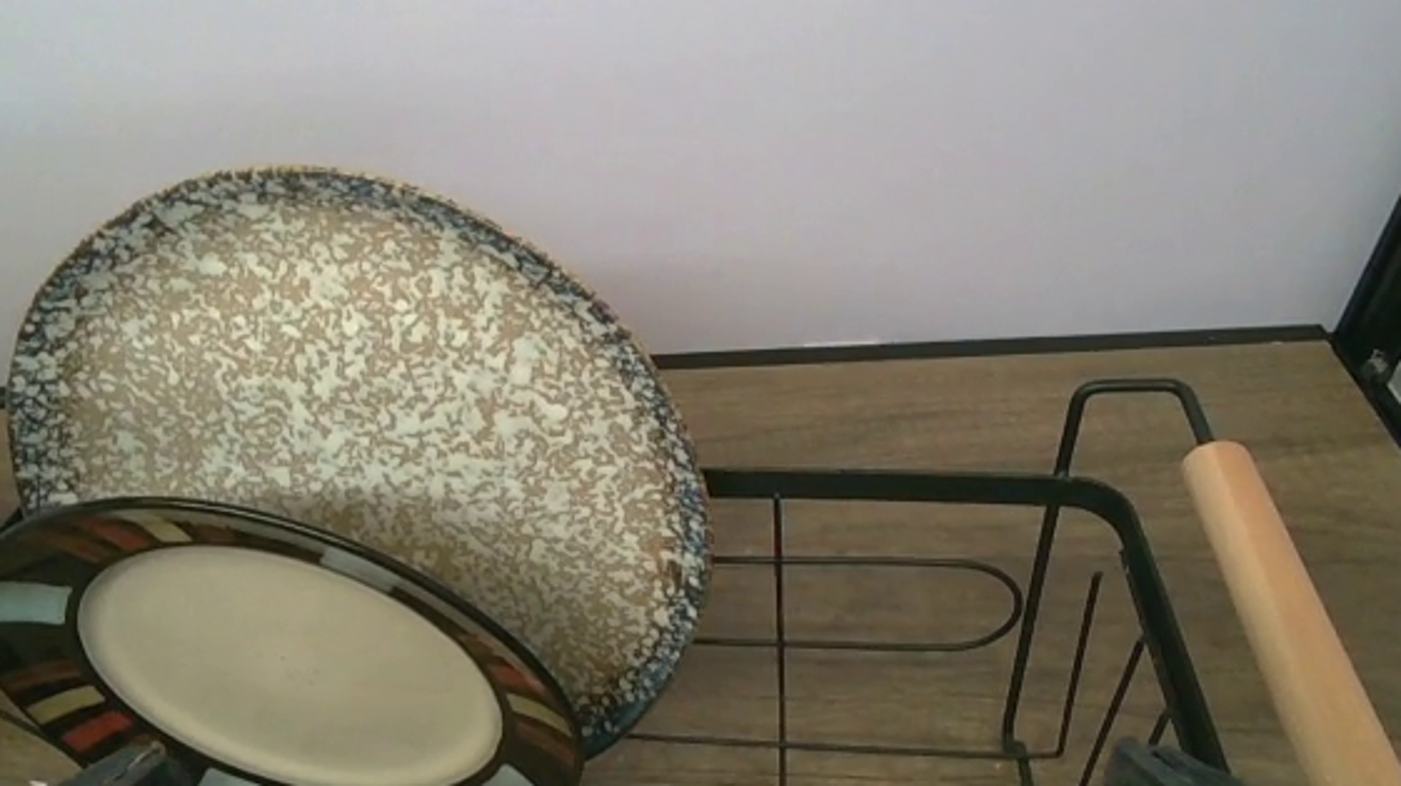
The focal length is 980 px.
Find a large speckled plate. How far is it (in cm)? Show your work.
Location: (325, 350)
Endpoints: (54, 276), (707, 559)
Span in the image = √((707 - 54)² + (559 - 276)²) = 712 px
Actual span ≈ 24.7 cm
Distance = focal length × actual span / span in the image = 980 × 24.7 / 712 = 34.0 cm
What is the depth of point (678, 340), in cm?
66.8
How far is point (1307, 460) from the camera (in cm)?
52.3
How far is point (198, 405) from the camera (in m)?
0.37
